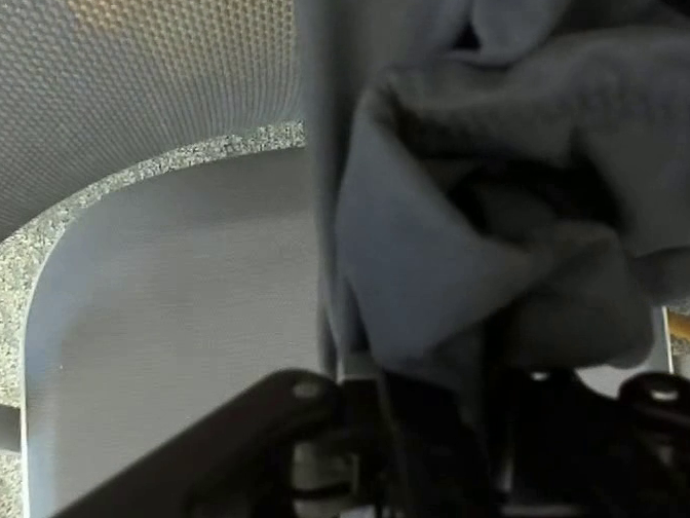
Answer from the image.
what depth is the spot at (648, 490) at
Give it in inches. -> 3.7
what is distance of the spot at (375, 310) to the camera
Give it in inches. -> 5.2
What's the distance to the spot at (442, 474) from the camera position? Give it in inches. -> 3.7
